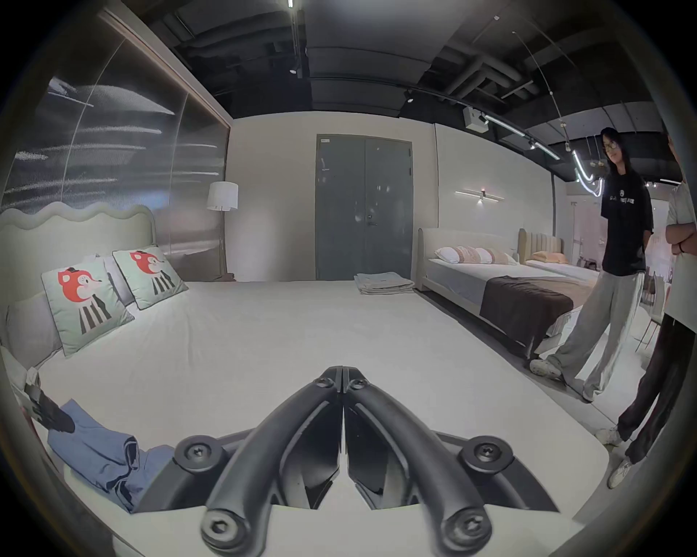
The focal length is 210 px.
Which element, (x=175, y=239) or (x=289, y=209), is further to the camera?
(x=289, y=209)

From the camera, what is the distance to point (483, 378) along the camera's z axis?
1.295 feet

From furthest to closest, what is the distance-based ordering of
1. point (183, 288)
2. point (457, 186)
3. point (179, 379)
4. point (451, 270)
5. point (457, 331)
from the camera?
point (457, 186)
point (451, 270)
point (183, 288)
point (457, 331)
point (179, 379)

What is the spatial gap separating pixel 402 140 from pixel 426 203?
1.072m

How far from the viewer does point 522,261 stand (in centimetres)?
308.3

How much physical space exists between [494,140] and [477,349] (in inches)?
173.27

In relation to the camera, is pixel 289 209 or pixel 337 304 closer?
pixel 337 304

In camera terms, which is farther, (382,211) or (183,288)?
(382,211)

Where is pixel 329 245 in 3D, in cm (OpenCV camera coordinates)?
(-27.5, -48.4, 287.5)

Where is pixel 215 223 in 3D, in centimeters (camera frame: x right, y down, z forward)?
(-179.2, -75.5, 234.2)

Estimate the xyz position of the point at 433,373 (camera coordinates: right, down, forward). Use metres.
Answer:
(0.205, 0.227, 0.438)

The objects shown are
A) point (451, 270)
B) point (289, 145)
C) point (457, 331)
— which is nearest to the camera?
point (457, 331)

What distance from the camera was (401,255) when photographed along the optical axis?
119.09 inches

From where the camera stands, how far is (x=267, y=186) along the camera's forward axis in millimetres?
2588

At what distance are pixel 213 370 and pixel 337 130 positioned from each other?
3204mm

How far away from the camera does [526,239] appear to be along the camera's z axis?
118.43 inches

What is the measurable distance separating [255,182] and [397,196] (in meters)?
2.073

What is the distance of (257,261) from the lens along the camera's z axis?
9.158 feet

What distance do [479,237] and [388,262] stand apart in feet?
5.152

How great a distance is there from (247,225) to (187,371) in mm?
2708

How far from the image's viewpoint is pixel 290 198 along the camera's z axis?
266.7 cm

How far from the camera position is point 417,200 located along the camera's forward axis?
286.2 centimetres

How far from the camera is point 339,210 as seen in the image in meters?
2.786
